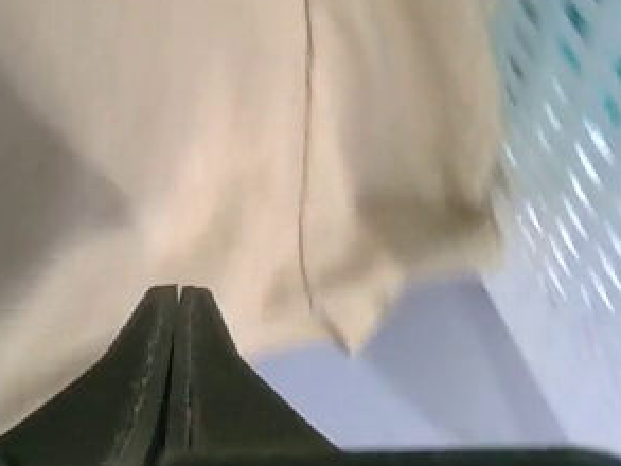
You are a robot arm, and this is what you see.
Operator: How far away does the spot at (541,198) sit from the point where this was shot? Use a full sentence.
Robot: The estimated depth of the spot at (541,198) from the camera is 20.0cm.
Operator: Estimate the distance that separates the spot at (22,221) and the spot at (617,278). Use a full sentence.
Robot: Measured point to point, the spot at (22,221) and the spot at (617,278) are 12.1cm apart.
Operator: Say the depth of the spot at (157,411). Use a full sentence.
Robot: In this image, the depth of the spot at (157,411) is roughly 9.1cm.
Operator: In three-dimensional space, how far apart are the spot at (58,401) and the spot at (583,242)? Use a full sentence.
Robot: The direct distance between the spot at (58,401) and the spot at (583,242) works out to 13.1cm.
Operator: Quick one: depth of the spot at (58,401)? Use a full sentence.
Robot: The range from the camera to the spot at (58,401) is 9.3cm.
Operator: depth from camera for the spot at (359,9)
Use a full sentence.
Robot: From the viewpoint of this photo, the spot at (359,9) is 16.1cm away.
